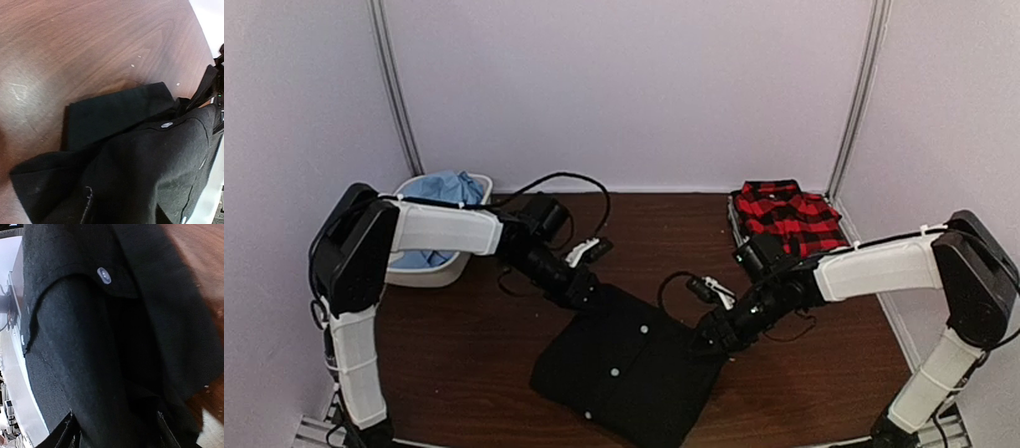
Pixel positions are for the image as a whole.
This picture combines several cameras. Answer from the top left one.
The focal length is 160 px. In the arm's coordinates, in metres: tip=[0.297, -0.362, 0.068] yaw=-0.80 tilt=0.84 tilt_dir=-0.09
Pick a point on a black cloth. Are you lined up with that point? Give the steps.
Black cloth: pixel (150, 163)
Where the gripper would land if lowered straight down: (77, 176)
Gap right in the image ≈ 0.012 m
Gap up in the image ≈ 0.025 m
Image right, in the arm's axes = (cos(yaw), sin(yaw)) = (cos(-0.80), sin(-0.80)) = (0.697, -0.717)
Image up, in the arm's axes = (-sin(yaw), cos(yaw)) = (0.717, 0.697)
Move = gap right × image right + gap up × image up = 0.012 × (0.697, -0.717) + 0.025 × (0.717, 0.697) = (0.026, 0.009) m
New position = tip + move = (0.297, -0.362) + (0.026, 0.009) = (0.323, -0.353) m
Length of the move = √(0.026² + 0.009²) = 0.028 m
Lined up (within 0.02 m)? 0.028 ≥ 0.02, so no
